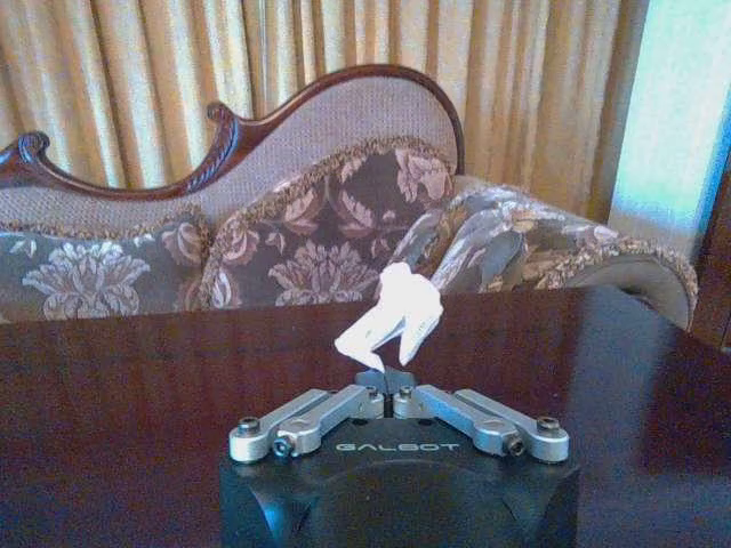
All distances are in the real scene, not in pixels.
distance from the spot at (189, 130) to the spot at (198, 207) is roughly 0.73 metres
The depth at the spot at (189, 130) is 1.89 metres.
A straight line from the spot at (99, 27) to the spot at (650, 99) would be 2.09 metres long.
